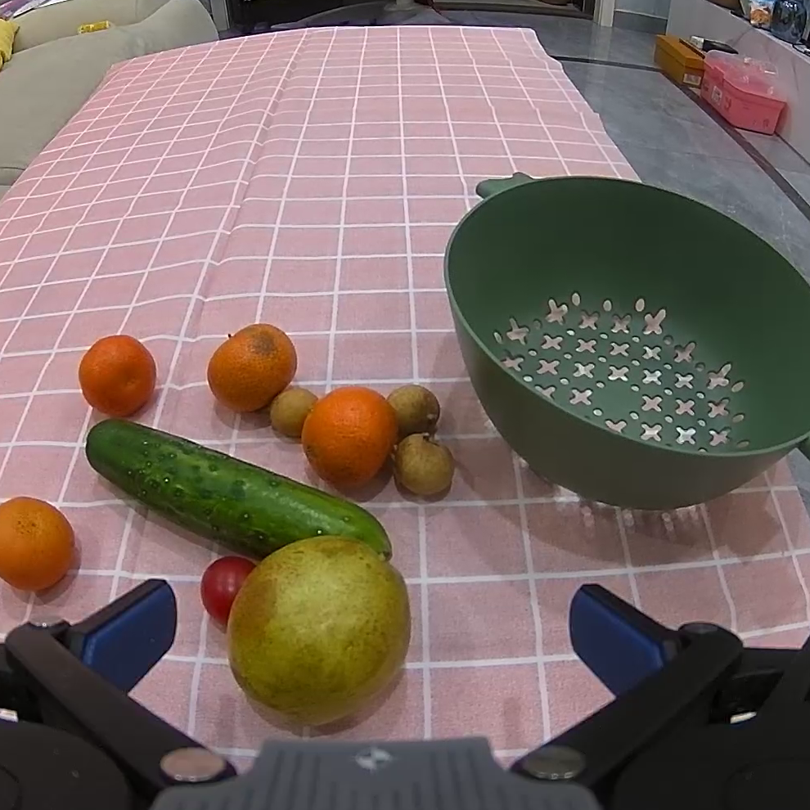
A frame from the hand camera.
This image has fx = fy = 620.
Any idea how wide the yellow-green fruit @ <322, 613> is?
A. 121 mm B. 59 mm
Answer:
B
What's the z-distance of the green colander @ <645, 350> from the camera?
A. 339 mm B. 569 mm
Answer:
A
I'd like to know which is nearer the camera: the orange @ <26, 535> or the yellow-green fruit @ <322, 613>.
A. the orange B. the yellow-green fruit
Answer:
B
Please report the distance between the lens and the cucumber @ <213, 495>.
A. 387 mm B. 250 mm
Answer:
B
